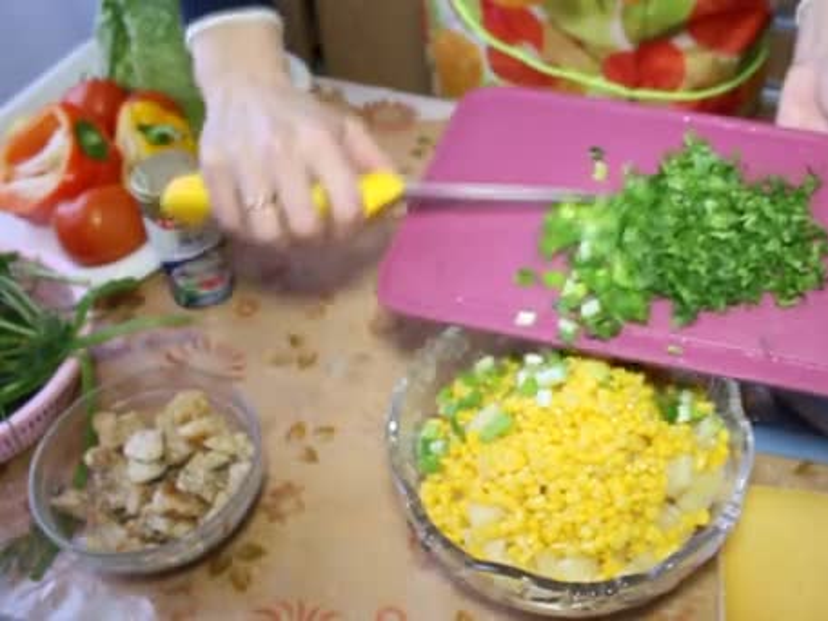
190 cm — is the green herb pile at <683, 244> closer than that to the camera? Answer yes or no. yes
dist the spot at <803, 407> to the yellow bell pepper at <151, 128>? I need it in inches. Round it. 22 in
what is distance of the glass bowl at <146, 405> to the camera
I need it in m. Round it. 1.02 m
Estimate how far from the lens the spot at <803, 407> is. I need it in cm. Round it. 101 cm
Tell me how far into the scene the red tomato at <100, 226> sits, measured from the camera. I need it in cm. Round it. 110 cm
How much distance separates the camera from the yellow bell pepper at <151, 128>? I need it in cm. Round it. 115 cm
